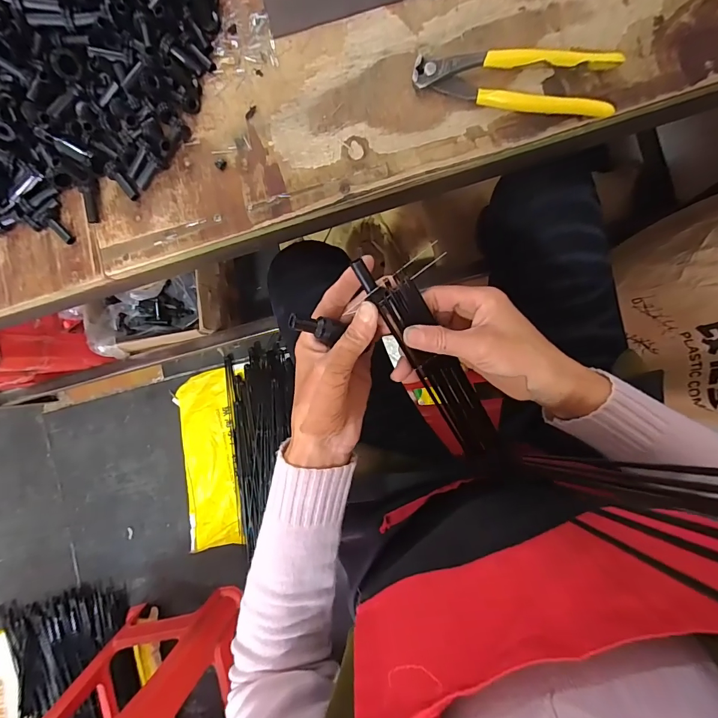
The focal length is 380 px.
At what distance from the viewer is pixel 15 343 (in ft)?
2.338

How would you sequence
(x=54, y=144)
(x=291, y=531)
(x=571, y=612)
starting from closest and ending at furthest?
(x=571, y=612)
(x=291, y=531)
(x=54, y=144)

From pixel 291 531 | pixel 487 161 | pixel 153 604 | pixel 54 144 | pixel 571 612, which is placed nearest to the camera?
pixel 571 612

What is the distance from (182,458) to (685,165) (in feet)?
4.621

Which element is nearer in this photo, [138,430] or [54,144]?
[54,144]

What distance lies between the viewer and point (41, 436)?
1.197 metres

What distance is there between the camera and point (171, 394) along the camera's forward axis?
3.771 feet

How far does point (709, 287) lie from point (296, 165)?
24.87 inches

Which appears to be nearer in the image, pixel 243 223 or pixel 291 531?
pixel 291 531

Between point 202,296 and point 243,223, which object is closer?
point 243,223

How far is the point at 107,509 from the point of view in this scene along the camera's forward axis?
1191 mm

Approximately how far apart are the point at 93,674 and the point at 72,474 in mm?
539

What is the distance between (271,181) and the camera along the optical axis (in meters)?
0.367

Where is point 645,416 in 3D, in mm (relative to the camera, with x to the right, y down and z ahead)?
(213, 43, 286)

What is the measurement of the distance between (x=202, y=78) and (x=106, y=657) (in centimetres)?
131.4

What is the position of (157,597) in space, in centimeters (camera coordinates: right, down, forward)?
(-59.8, 70.9, 114.4)

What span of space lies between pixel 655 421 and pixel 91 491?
143.6 cm

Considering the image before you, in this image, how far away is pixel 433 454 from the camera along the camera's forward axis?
0.500 metres

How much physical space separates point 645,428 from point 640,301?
1.642 feet

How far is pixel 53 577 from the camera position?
1.182 m

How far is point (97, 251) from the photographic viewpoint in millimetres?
392

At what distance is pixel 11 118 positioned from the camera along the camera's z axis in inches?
14.82

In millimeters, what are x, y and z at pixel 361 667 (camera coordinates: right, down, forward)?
(1, 166, 207)
